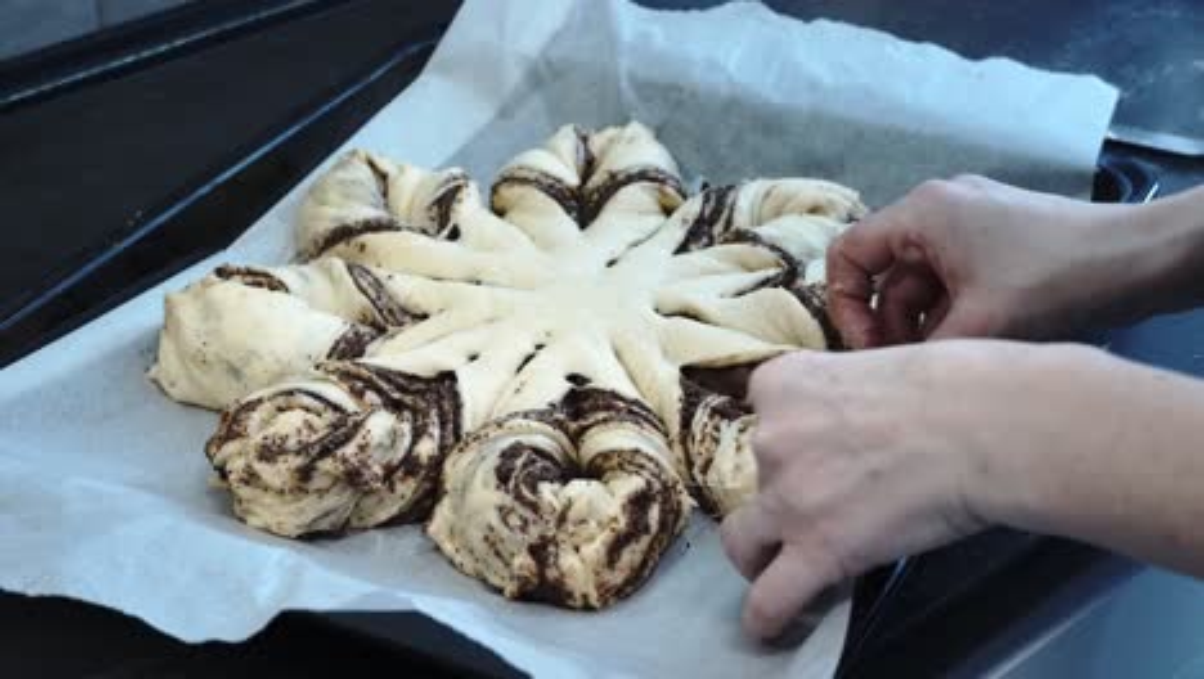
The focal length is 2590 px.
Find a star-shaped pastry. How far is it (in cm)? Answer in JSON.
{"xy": [508, 356], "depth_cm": 114.3}
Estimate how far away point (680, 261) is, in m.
1.224
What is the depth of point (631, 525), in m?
1.031
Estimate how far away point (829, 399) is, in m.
0.905
